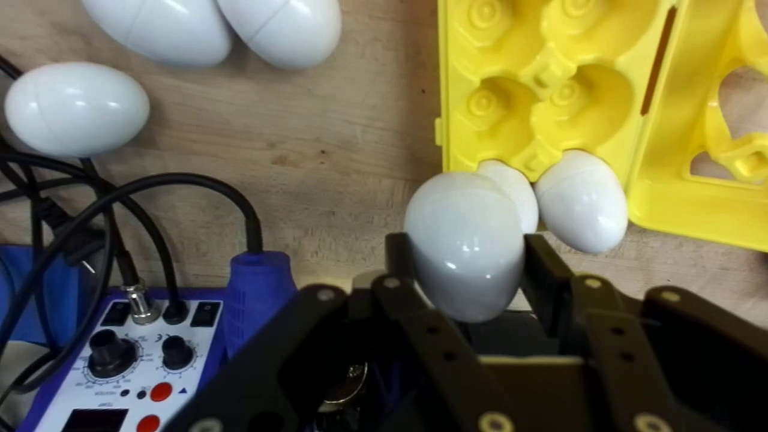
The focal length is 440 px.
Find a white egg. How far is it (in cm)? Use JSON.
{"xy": [465, 258], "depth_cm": 14.3}
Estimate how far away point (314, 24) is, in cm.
18.3
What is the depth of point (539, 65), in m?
0.203
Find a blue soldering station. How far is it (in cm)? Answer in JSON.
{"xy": [120, 366], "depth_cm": 26.9}
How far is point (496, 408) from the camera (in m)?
0.072
